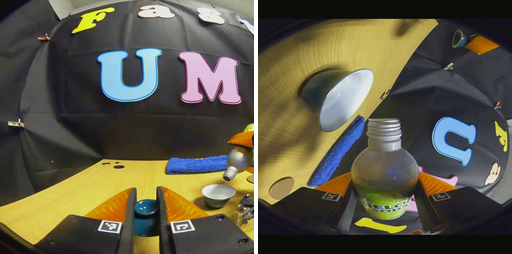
Tell me: the teacup at x=218, y=194 or the surface at x=35, y=122, which is nearer the camera?
The teacup at x=218, y=194.
Can you tell if the surface at x=198, y=47 is more than 300 millimetres away from the camera?
Yes.
Checking: how far is the surface at x=62, y=57 from the teacup at x=218, y=194? Don't use digits.
Nine hundred eighty-nine millimetres.
Distance of the surface at x=151, y=31 from the lens? Don't use digits.
Five hundred seventy-five millimetres.
How far back from the lens is the surface at x=192, y=87? Don't use digits.
Five hundred eighty-eight millimetres.
How much distance lies between the surface at x=192, y=87 and the surface at x=198, y=47, point to point? Don't use digits.
Two hundred ninety-seven millimetres.
How far back from the lens is the surface at x=62, y=57? Don't use digits.
Six hundred thirty-six millimetres.
